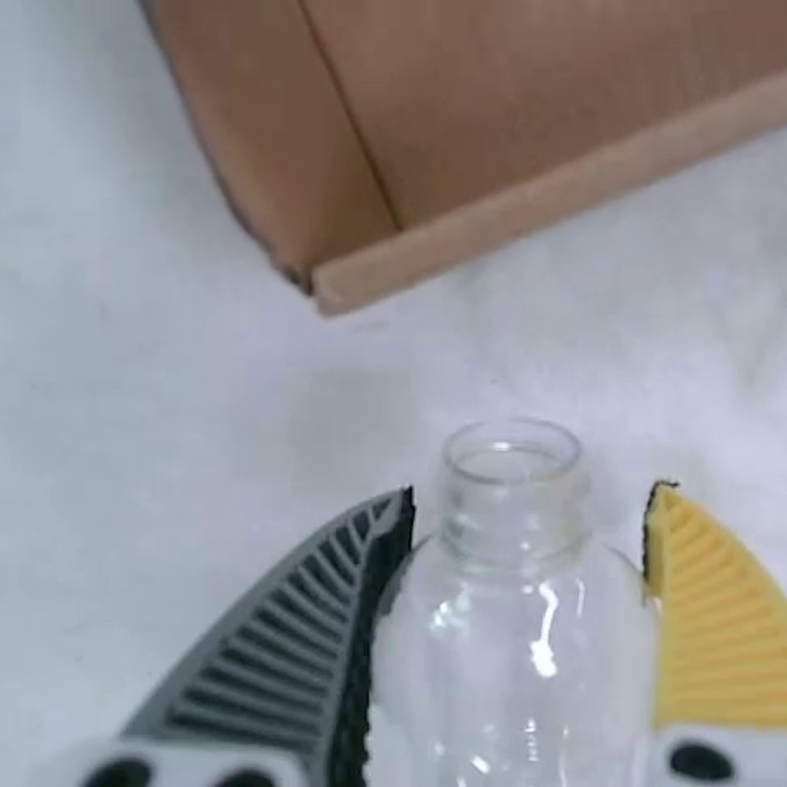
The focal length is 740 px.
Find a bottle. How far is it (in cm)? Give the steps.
Location: (517, 632)
Endpoints: (384, 599), (657, 614)
Size in the image = √((657 - 384)² + (614 - 599)²) = 273 px
Physical size ≈ 3.8 cm
Depth = focal length × physical size / size in the image = 740 × 3.8 / 273 = 10.3 cm
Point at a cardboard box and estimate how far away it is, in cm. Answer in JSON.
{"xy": [386, 138], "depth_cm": 12.6}
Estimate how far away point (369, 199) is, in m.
0.12
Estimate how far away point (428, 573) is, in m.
0.10
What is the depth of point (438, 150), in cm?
12.5
